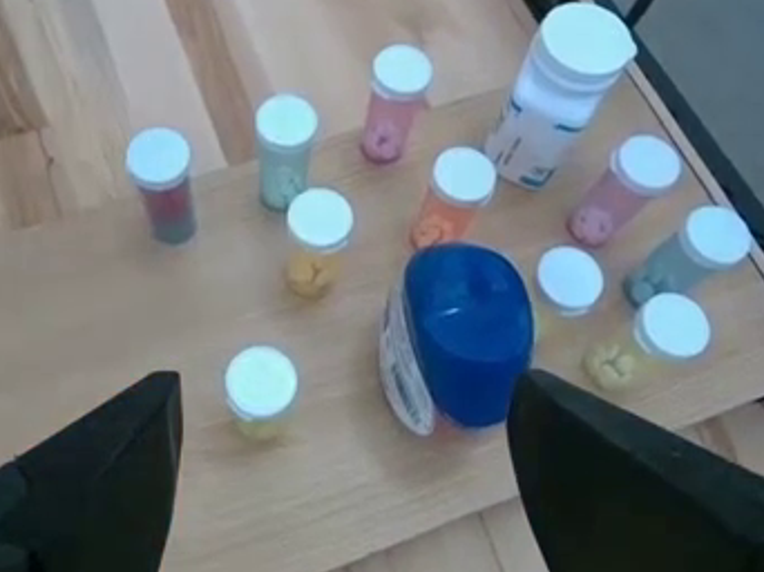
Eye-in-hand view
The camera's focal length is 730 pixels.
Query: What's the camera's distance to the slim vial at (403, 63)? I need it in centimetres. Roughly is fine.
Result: 33
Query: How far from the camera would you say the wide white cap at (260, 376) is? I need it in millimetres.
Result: 267
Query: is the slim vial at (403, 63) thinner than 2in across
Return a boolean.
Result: true
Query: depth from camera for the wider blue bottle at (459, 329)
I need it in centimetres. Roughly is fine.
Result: 25
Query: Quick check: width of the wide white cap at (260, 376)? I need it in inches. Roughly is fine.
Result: 1
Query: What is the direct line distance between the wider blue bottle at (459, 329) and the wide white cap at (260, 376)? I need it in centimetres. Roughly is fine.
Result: 7
